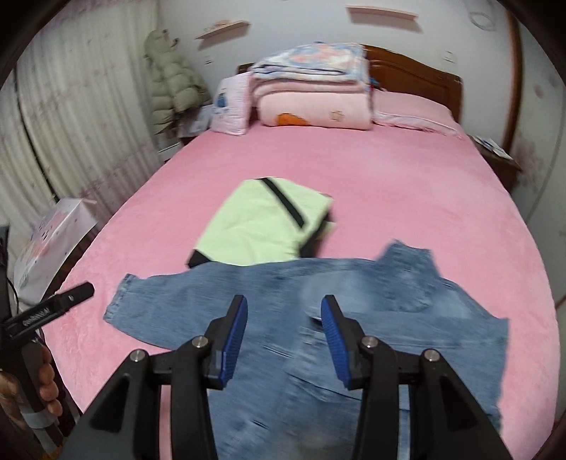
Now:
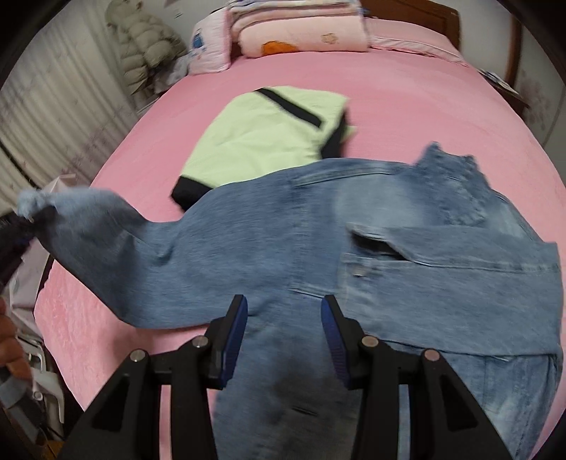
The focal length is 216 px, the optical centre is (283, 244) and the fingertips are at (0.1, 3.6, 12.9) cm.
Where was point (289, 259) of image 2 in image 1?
[264, 326]
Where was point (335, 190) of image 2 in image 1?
[304, 282]
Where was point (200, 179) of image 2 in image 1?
[209, 256]
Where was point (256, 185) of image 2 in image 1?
[250, 271]
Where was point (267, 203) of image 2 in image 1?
[255, 286]
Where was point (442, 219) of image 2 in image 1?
[385, 306]
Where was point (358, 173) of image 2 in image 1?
[323, 270]
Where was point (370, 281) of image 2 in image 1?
[317, 348]
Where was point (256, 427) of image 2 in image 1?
[225, 431]
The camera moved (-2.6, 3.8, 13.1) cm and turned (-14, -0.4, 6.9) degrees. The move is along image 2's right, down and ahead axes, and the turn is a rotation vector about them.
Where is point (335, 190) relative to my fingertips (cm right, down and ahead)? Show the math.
Same point in image 1: (304, 282)
Lens distortion: too large to triangulate
Estimated depth ~ 28.1 cm
Right of the camera ~ 7.1 cm
Down from the camera ~ -7.3 cm
From the fingertips = (right, down, depth) - fingertips = (7.1, -7.3, 28.1) - (0.1, 3.6, 12.9) = (7.0, -10.9, 15.2) cm
Between the fingers? no
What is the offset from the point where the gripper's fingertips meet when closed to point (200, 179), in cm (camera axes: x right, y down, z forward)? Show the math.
Same point in image 1: (209, 256)
Lens distortion: too large to triangulate
Estimated depth ~ 31.4 cm
Right of the camera ~ -13.2 cm
Down from the camera ~ -10.2 cm
From the fingertips = (right, down, depth) - fingertips = (-13.2, -10.2, 31.4) - (0.1, 3.6, 12.9) = (-13.3, -13.8, 18.5) cm
Between the fingers? no
